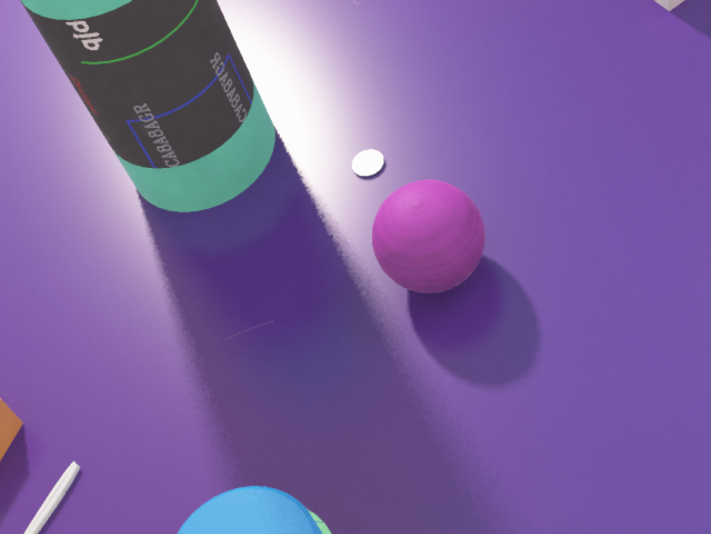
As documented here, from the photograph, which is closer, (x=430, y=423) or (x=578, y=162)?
(x=430, y=423)

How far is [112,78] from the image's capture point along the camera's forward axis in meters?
0.693

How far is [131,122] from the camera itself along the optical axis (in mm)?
721

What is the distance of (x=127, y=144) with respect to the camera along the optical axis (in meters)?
0.741

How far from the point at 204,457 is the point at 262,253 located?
0.123m

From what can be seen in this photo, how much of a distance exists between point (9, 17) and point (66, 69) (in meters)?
0.236

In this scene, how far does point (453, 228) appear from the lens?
2.194 ft

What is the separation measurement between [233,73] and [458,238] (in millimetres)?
160

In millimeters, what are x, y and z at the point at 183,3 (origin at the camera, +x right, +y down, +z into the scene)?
(-84, -129, 682)

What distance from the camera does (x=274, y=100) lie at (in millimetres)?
815

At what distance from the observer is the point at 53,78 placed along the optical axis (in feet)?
2.869

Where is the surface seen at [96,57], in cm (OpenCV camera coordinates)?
(-12.7, -10.3, 68.1)

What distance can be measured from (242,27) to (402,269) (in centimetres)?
25.2

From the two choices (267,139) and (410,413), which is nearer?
(410,413)

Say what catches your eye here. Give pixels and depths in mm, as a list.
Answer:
- ball [428,236]: 666 mm
- coin [368,164]: 767 mm

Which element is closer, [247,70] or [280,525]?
[280,525]

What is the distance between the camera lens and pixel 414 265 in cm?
67.2

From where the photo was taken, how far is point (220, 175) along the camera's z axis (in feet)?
2.504
